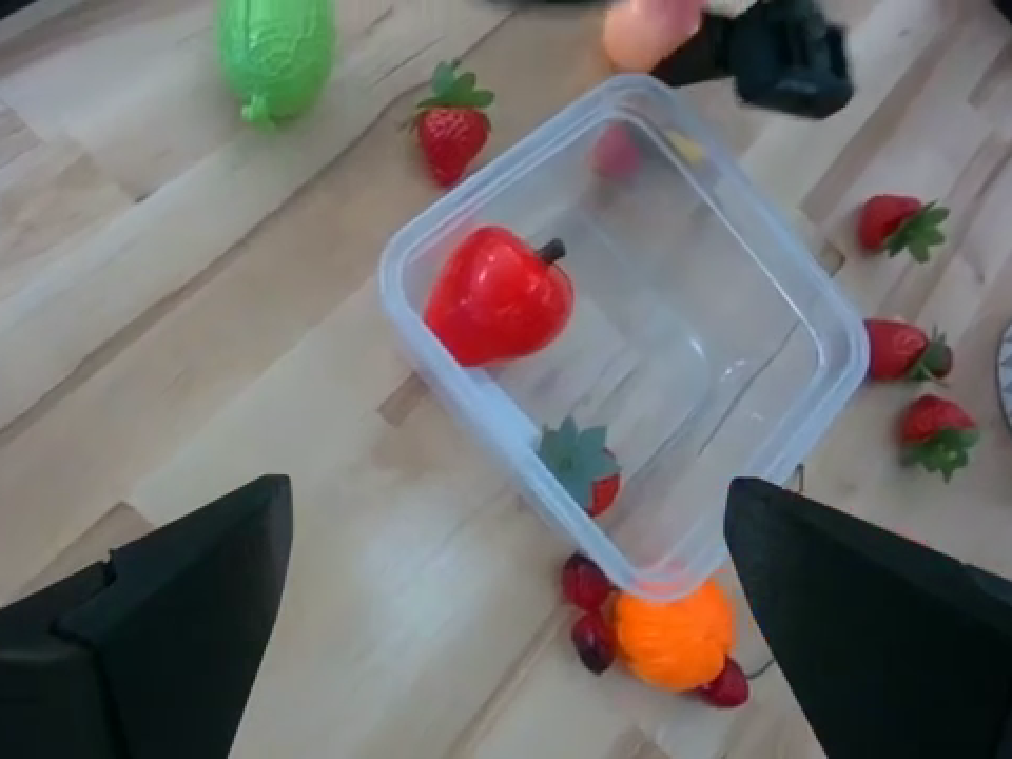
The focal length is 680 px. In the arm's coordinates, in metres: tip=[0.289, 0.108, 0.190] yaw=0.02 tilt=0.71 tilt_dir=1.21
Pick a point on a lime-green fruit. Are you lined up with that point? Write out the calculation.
Lime-green fruit: at (279, 34)
Spot straight below the gripper: (337, 565)
Offset right in the picture ≈ -0.042 m
Offset up in the picture ≈ 0.208 m
Picture right, in the arm's axes = (cos(yaw), sin(yaw)) = (cos(0.02), sin(0.02)) = (1.000, 0.020)
Picture up, in the arm's axes = (-sin(yaw), cos(yaw)) = (-0.020, 1.000)
Move = offset right · picture right + offset up · picture up = -0.042 · (1.000, 0.020) + 0.208 · (-0.020, 1.000) = (-0.046, 0.207) m
New position = tip + move = (0.289, 0.108) + (-0.046, 0.207) = (0.243, 0.315) m
Distance to move = √((-0.046)² + 0.207²) = 0.212 m
Lined up (within 0.02 m)? 0.212 ≥ 0.02, so no
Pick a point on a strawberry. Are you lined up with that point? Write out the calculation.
Strawberry: at (452, 119)
Spot straight below the gripper: (337, 565)
Offset right in the picture ≈ 0.038 m
Offset up in the picture ≈ 0.196 m
Picture right, in the arm's axes = (cos(yaw), sin(yaw)) = (cos(0.02), sin(0.02)) = (1.000, 0.020)
Picture up, in the arm's axes = (-sin(yaw), cos(yaw)) = (-0.020, 1.000)
Move = offset right · picture right + offset up · picture up = 0.038 · (1.000, 0.020) + 0.196 · (-0.020, 1.000) = (0.034, 0.197) m
New position = tip + move = (0.289, 0.108) + (0.034, 0.197) = (0.323, 0.305) m
Distance to move = √(0.034² + 0.197²) = 0.200 m
Lined up (within 0.02 m)? 0.200 ≥ 0.02, so no
